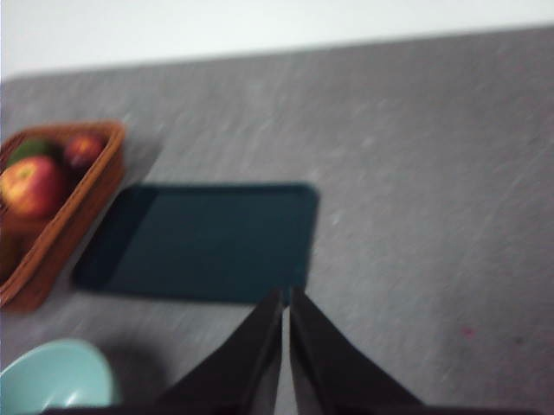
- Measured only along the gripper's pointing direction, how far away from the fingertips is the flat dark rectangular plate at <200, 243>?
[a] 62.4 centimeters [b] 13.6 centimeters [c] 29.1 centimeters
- c
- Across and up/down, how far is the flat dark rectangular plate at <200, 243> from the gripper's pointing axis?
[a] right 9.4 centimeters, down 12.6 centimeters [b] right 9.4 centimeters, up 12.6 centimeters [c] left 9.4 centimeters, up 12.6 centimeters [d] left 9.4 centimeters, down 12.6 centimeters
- d
